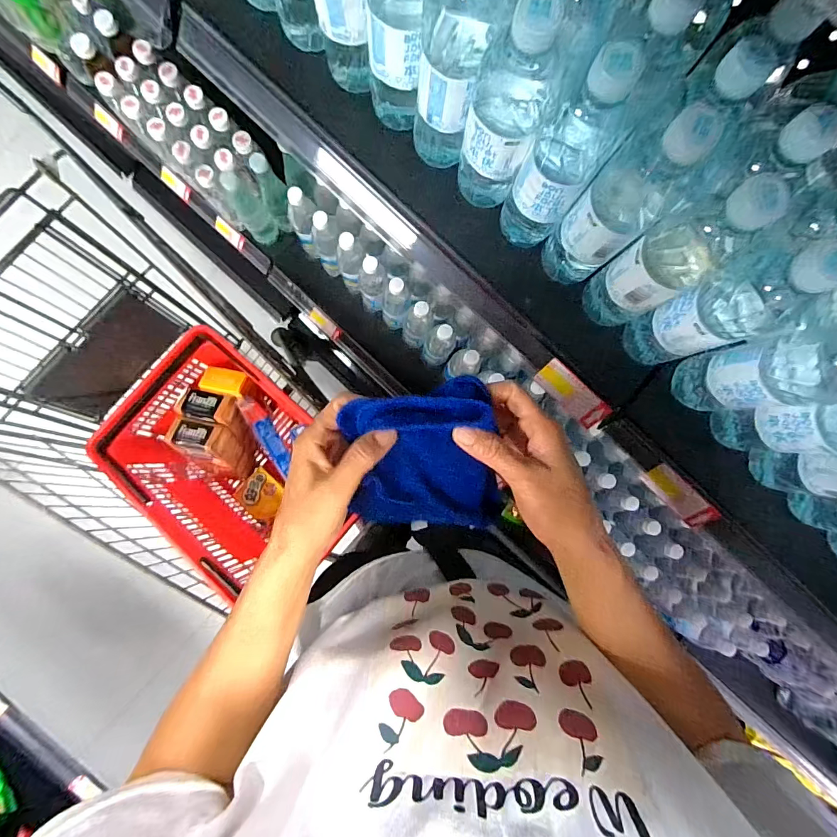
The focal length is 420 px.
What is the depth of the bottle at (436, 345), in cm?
90.3
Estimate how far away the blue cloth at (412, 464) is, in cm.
33.3
